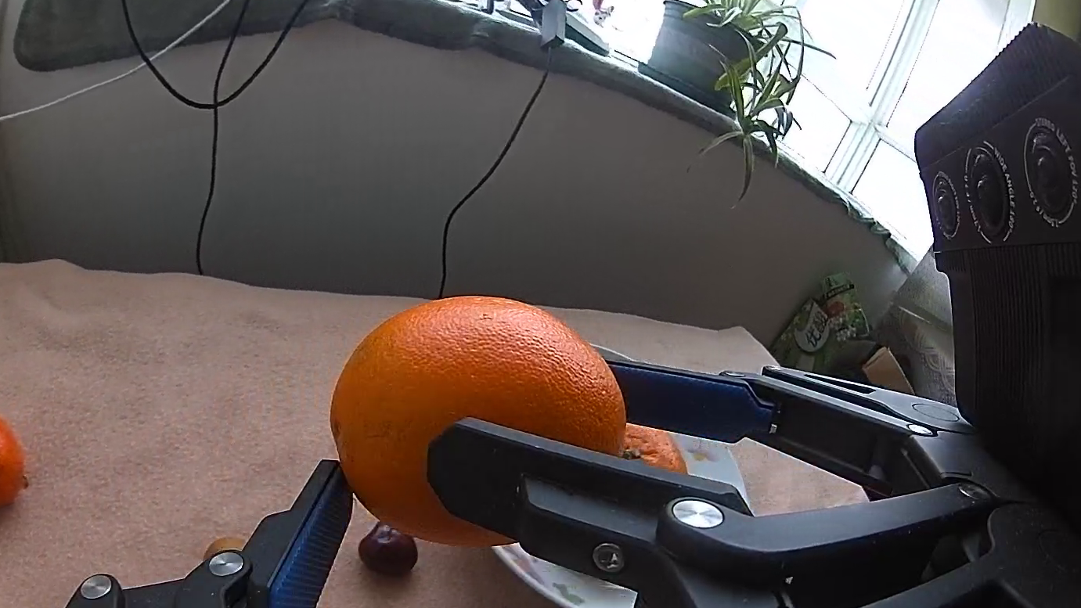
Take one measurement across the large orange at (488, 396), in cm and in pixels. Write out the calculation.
True size ~ 6.3 cm
Edge pixels: (358, 498), (573, 331)
Size in pixels = sqrt((573 - 358)**2 + (498 - 331)**2) = 272 px
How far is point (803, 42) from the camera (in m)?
0.41
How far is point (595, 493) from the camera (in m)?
0.07
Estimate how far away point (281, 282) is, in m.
0.44
